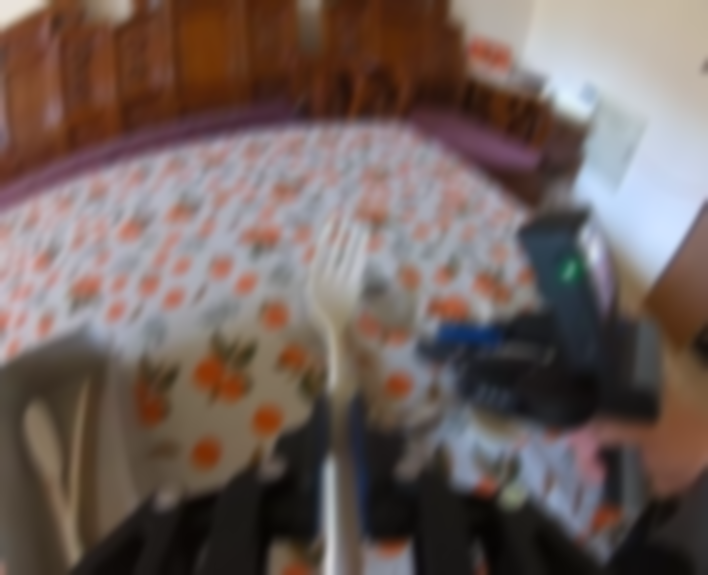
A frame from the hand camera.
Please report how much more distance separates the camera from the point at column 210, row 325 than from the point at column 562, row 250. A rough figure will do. Around 134 millimeters, I think.
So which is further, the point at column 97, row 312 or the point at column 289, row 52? The point at column 289, row 52 is farther.
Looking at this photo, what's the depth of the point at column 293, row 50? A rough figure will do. It's about 1029 millimeters away.
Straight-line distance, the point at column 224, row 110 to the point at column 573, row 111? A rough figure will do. Roughly 1640 millimeters in a straight line.
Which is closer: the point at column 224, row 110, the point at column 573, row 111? Closer: the point at column 224, row 110
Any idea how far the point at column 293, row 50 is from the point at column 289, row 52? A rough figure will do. Around 21 millimeters, point to point.
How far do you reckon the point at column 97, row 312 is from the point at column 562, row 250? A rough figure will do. ~365 millimeters
